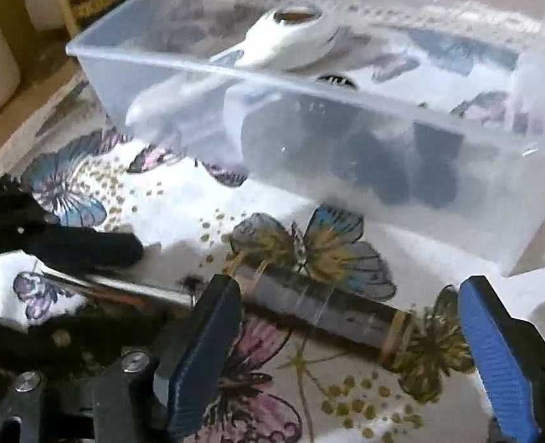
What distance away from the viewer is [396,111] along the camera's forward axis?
0.379 feet

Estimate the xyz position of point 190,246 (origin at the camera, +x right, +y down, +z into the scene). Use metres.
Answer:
(-0.040, 0.012, 0.192)

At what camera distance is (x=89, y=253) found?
175 millimetres

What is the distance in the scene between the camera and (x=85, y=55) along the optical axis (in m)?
0.188

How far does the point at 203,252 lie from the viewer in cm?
18.8

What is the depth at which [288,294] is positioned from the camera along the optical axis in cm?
15.6

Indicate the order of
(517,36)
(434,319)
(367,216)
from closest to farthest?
(434,319)
(367,216)
(517,36)

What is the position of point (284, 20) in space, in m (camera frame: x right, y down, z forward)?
(0.004, -0.128, 0.234)

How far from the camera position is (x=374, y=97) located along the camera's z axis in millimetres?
120

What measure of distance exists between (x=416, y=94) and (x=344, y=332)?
15.4 cm

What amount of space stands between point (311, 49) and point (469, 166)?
158 mm

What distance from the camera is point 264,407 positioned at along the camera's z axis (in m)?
0.141

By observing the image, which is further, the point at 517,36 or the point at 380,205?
the point at 517,36

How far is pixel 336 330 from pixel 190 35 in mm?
273

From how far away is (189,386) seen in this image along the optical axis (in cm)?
8.1

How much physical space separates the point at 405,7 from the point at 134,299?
27.6cm

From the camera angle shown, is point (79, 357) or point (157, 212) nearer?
point (79, 357)

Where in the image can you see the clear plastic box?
[544, 170]
